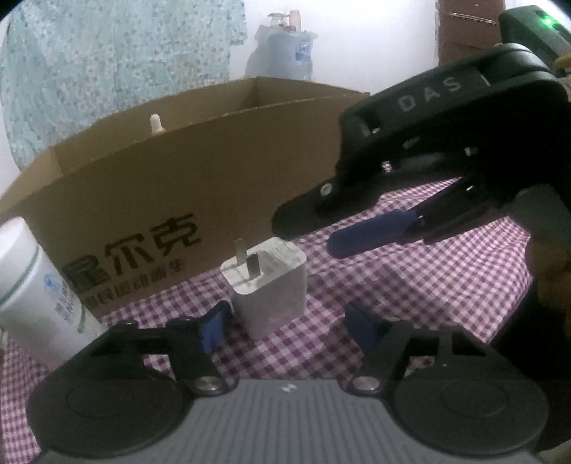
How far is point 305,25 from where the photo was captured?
1243 mm

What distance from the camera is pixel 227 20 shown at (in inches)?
41.13

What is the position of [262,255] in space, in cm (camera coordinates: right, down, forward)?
(-1.3, 0.7, 14.5)

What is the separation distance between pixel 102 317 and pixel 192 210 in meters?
0.114

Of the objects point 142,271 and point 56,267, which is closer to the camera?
point 56,267

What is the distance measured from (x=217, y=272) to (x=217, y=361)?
2.88 inches

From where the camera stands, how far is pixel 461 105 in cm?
6.3

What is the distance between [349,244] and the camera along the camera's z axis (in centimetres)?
13.4

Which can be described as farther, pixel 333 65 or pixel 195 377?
pixel 333 65

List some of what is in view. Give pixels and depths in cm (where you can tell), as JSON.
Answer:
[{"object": "white bottle", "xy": [34, 289]}, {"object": "open cardboard box", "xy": [200, 171], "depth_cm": 15.2}, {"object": "white plug charger", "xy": [267, 283], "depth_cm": 13.3}, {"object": "water dispenser", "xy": [285, 49]}]

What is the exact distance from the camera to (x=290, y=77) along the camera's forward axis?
1244 mm

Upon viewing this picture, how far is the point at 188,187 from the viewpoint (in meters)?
0.154

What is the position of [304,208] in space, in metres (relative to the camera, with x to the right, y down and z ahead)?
(0.008, -0.015, 0.119)

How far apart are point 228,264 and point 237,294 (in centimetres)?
1.9

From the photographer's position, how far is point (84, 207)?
12.1cm

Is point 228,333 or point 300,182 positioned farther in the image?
point 300,182

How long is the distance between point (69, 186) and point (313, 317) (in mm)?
167

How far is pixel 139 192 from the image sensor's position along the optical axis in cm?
13.7
